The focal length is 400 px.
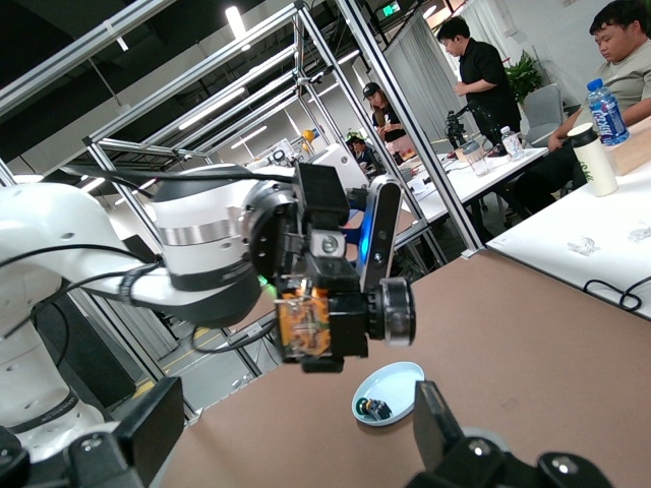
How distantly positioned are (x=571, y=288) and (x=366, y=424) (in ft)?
1.838

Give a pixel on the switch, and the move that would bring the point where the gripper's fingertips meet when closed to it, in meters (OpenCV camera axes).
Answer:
(378, 410), offset (0.121, 0.298, 0.689)

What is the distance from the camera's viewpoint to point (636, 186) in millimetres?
1144

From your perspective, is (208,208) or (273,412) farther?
(273,412)

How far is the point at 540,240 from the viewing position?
117.1cm

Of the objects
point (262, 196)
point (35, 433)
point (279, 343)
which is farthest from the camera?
point (35, 433)

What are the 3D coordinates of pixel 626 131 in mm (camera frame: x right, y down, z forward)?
(959, -367, 1254)

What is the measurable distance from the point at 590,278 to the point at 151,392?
1003mm

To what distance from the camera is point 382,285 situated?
0.998 feet

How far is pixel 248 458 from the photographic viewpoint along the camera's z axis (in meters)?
1.008

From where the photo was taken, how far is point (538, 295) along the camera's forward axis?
939mm

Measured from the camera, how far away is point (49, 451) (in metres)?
0.648

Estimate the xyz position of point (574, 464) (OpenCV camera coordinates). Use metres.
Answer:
(0.059, 0.053, 0.094)

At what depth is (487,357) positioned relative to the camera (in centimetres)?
84.7

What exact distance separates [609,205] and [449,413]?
1.282m

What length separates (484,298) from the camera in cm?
106.0

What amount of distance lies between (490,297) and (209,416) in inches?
39.85

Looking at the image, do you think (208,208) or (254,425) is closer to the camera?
(208,208)
